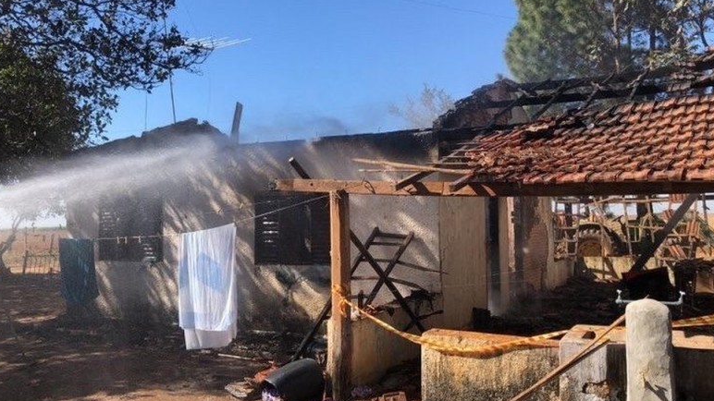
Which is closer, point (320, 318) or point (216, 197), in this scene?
point (320, 318)

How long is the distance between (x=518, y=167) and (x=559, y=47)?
21360 mm

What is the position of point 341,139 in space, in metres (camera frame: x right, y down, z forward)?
(-0.27, -1.08, 10.19)

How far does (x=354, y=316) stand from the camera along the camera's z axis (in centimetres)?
742

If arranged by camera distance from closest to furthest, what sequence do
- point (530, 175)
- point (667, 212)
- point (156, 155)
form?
point (530, 175) < point (156, 155) < point (667, 212)

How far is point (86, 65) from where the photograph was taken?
36.4 feet

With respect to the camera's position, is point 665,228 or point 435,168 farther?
point 665,228

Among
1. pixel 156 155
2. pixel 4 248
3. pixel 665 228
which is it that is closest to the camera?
pixel 665 228

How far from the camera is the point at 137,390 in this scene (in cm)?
831

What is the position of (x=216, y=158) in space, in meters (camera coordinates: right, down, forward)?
(-2.84, -0.85, 11.56)

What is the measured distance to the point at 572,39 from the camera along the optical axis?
2451 cm

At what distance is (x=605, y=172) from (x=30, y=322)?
1436 cm

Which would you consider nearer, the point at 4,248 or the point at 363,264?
the point at 363,264

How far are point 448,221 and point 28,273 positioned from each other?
84.7 ft

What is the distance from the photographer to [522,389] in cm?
561

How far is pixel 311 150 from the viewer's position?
1057 centimetres

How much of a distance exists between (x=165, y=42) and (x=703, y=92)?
30.8ft

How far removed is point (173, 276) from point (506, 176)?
843 centimetres

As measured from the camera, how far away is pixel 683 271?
11.9 metres

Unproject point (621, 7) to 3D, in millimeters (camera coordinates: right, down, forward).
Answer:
(10219, -7437, 21972)

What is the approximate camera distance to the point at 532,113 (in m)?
25.7

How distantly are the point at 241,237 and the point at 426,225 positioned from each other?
3.85 meters

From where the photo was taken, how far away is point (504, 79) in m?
13.2
